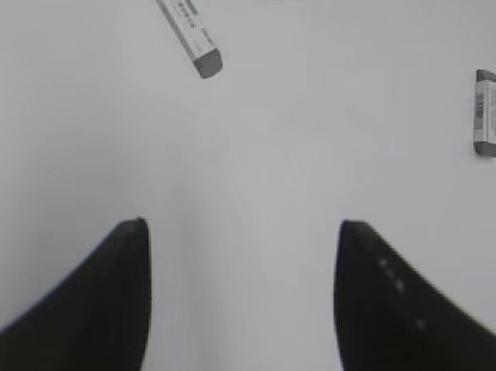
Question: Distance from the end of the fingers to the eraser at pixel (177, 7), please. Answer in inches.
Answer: 9.8

